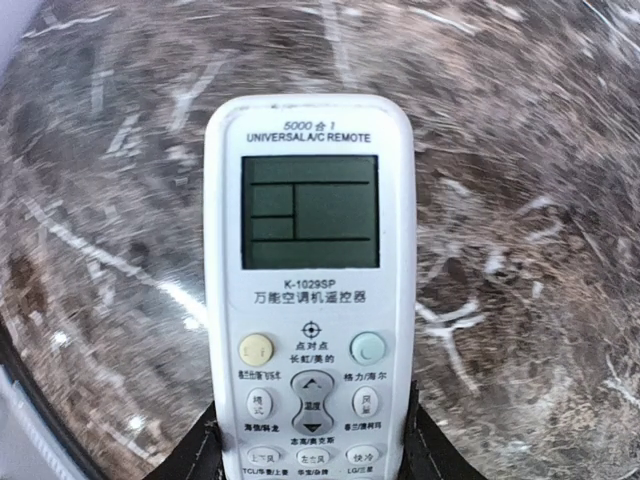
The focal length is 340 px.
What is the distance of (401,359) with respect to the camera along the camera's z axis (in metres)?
0.08

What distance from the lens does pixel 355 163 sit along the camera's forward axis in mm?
76

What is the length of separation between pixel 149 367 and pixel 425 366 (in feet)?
0.68

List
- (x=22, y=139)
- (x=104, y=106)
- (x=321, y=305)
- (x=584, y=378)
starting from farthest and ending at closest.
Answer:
(x=22, y=139) → (x=104, y=106) → (x=584, y=378) → (x=321, y=305)

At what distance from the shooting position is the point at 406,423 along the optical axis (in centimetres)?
7.9

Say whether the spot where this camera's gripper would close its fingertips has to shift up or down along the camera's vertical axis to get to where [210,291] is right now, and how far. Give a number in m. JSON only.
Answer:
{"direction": "up", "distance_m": 0.040}

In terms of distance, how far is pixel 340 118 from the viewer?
75 millimetres

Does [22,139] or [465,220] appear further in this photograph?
[22,139]

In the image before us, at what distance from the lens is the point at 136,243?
0.24m

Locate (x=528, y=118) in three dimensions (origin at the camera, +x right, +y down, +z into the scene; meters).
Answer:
(0.128, -0.072, 0.164)

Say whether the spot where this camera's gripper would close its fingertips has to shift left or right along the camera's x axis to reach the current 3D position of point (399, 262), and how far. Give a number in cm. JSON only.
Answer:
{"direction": "right", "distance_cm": 2.0}

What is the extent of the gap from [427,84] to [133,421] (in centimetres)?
34.8

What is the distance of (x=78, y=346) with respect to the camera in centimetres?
27.1

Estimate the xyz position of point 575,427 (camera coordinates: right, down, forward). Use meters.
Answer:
(0.167, 0.117, 0.148)

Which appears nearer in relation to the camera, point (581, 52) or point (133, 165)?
point (581, 52)

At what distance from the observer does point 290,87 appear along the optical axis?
209 millimetres

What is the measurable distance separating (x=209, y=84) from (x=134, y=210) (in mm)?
114

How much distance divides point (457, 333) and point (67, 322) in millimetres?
342

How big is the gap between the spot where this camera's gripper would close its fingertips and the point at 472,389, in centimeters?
12.7

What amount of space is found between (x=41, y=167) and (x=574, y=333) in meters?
0.50

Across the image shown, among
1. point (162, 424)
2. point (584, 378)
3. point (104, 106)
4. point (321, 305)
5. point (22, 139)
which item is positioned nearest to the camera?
point (321, 305)

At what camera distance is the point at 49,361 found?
0.29 meters

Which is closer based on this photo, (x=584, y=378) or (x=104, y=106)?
(x=584, y=378)

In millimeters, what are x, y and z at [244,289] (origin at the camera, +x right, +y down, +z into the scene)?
(-15, 11, 77)

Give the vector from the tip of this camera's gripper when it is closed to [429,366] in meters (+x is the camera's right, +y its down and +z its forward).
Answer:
(0.068, 0.020, 0.086)

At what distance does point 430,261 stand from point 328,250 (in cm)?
12.3

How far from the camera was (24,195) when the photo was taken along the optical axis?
311mm
